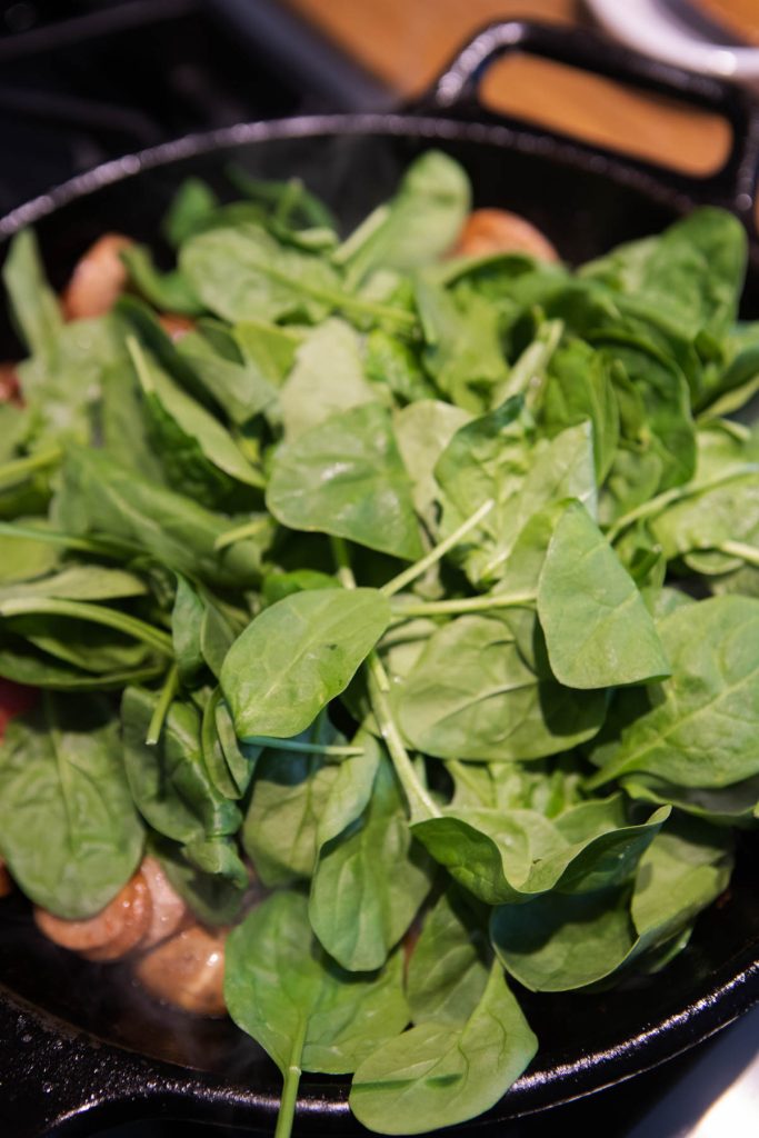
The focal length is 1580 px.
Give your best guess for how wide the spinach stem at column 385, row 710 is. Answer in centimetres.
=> I'd say 0.4 cm.
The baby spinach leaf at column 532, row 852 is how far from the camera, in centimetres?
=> 33.8 cm.
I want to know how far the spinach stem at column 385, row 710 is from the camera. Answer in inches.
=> Roughly 13.7 in from the viewpoint.
